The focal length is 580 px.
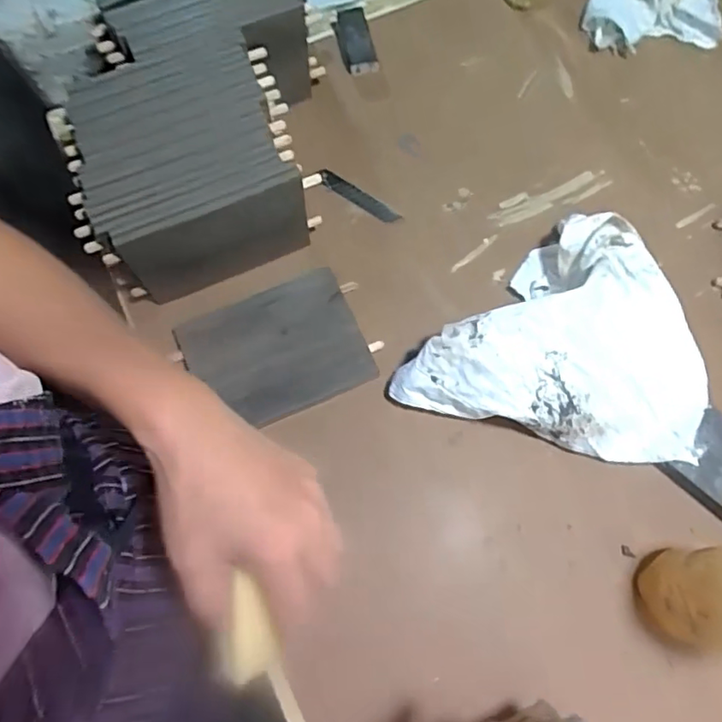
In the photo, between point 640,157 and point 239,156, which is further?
point 640,157

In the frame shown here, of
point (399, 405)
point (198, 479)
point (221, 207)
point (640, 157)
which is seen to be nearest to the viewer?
point (198, 479)

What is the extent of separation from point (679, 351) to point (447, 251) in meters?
0.22

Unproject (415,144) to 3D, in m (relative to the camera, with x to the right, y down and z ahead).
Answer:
(0.058, -0.233, 0.624)

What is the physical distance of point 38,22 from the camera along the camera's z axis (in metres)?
0.54

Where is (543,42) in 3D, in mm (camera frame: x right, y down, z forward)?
(198, -346, 629)

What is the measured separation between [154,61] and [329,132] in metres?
0.20

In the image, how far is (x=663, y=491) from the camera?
494mm

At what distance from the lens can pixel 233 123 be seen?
47.2 centimetres

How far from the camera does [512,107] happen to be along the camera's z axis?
0.61 meters

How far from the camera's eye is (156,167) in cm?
46.4

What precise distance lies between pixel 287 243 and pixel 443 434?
22.5 centimetres

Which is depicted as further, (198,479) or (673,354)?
(673,354)

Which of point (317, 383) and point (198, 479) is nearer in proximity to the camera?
point (198, 479)

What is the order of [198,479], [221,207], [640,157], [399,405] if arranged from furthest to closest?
[640,157] > [399,405] > [221,207] > [198,479]

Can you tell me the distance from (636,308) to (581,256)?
0.206ft

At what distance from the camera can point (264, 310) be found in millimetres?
530

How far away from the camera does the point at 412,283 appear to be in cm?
55.5

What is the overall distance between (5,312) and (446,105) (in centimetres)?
49.0

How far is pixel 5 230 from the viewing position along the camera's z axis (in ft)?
1.17

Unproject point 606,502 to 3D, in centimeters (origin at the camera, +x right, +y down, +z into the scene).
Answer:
(20.9, 12.1, 49.4)

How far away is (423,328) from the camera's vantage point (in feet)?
1.77

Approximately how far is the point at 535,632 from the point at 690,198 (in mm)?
447
